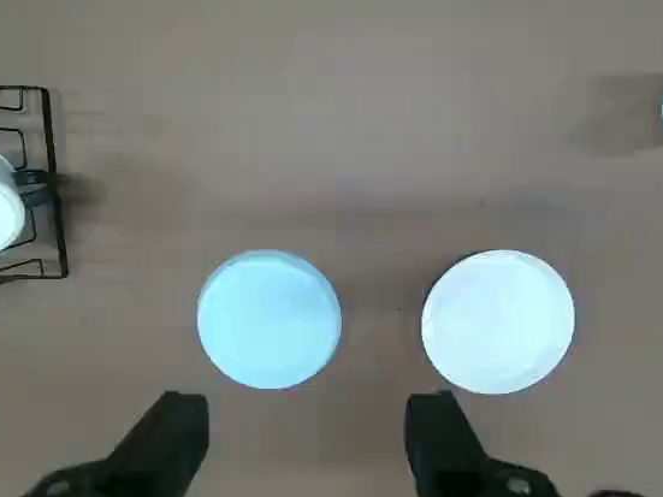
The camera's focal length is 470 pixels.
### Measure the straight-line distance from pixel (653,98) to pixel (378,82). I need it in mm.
315

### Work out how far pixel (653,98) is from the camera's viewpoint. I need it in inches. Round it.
21

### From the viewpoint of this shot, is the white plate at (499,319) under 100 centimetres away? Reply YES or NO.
YES.

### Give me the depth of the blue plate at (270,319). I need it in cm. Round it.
55

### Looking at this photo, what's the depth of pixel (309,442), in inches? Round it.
24

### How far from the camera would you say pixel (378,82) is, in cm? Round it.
53

